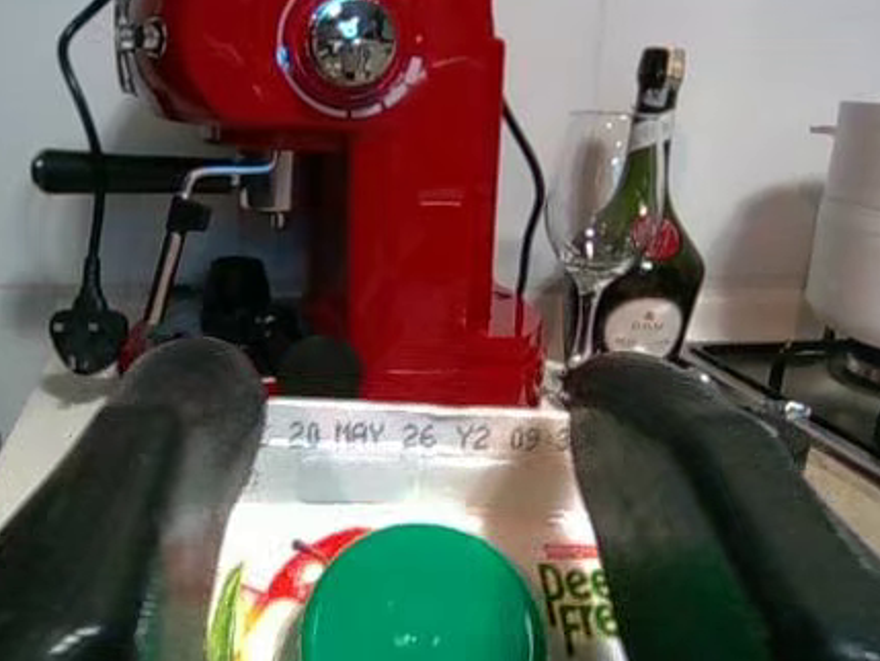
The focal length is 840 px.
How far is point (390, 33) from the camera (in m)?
0.42
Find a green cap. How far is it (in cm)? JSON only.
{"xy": [423, 625], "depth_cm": 8.9}
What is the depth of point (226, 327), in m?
0.54
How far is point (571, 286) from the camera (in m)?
0.61
